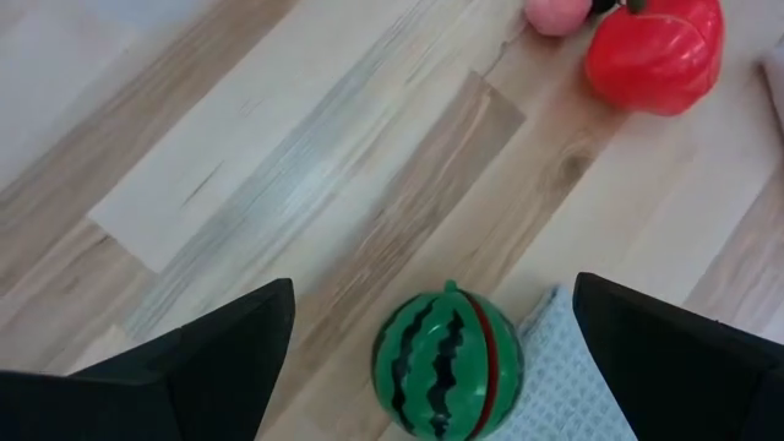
Suppose the fingertips of the gripper sit at the origin. Along the camera axes, x right, y up, z forward, where is the small round watermelon, in centimetres? -> (1.0, -3.6, 4.3)
